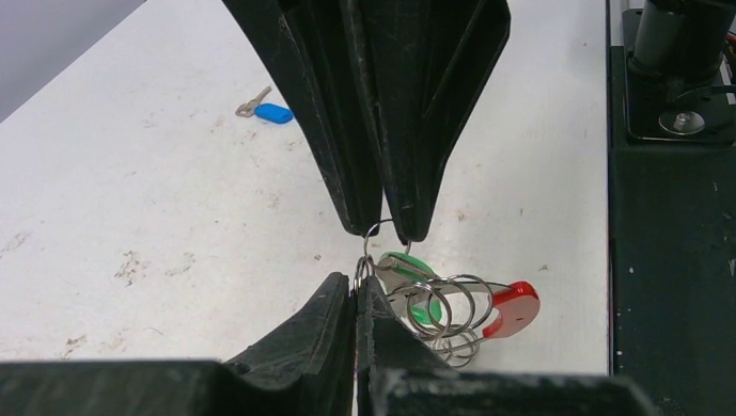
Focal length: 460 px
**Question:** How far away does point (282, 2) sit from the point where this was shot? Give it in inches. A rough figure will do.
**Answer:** Depth: 5 in.

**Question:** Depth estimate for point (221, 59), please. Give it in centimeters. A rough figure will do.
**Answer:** I'd say 59 cm.

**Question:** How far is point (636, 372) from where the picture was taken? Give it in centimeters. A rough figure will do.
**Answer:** Around 24 cm.

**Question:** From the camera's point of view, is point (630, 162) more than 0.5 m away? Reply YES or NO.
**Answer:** NO

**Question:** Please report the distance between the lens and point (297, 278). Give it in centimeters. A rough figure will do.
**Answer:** It's 33 cm away.

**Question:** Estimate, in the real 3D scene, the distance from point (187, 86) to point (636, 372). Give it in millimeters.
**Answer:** 539 mm

